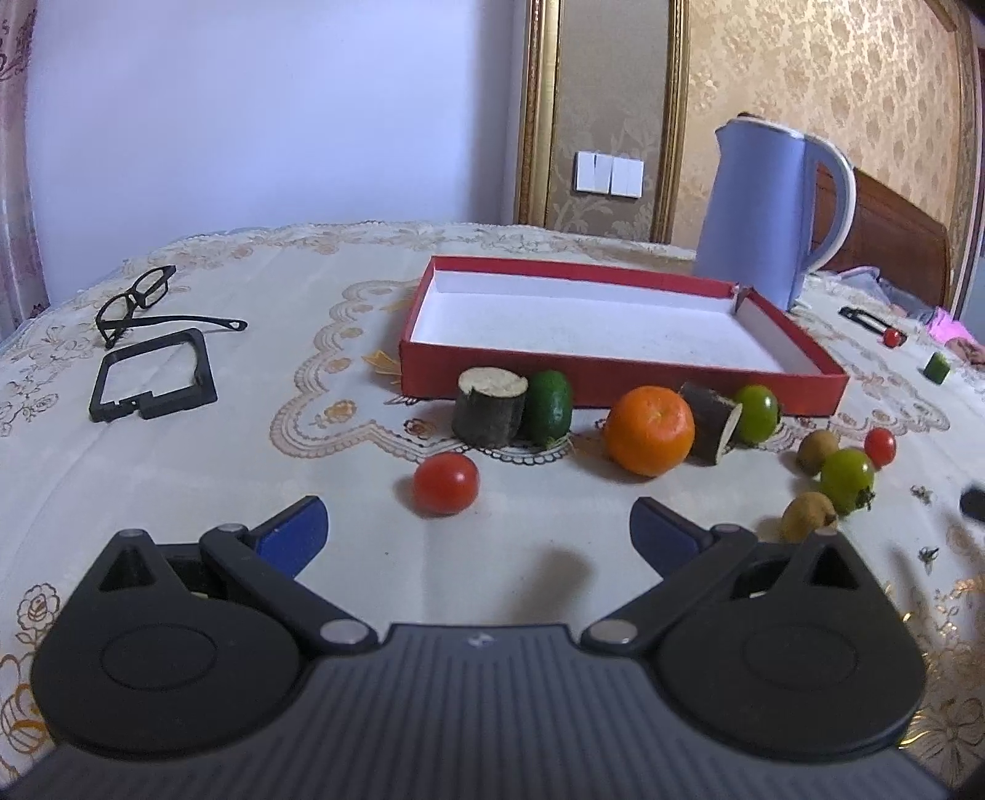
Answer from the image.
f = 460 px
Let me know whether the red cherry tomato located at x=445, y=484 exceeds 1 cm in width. Yes.
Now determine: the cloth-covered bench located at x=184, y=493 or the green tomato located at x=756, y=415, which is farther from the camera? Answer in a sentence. Of the cloth-covered bench located at x=184, y=493 and the green tomato located at x=756, y=415, the more remote from the camera is the green tomato.
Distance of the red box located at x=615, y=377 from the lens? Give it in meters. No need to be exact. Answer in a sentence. From the lens, the red box located at x=615, y=377 is about 0.25 m away.
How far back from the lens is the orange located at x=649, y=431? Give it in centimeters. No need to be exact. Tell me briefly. The depth of the orange located at x=649, y=431 is 20 cm.
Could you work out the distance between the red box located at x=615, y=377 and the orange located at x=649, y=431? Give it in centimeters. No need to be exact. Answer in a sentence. The actual distance between the red box located at x=615, y=377 and the orange located at x=649, y=431 is close to 5 cm.
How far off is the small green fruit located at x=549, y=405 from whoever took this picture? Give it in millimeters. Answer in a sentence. Seen from the camera, the small green fruit located at x=549, y=405 lies at a depth of 224 mm.
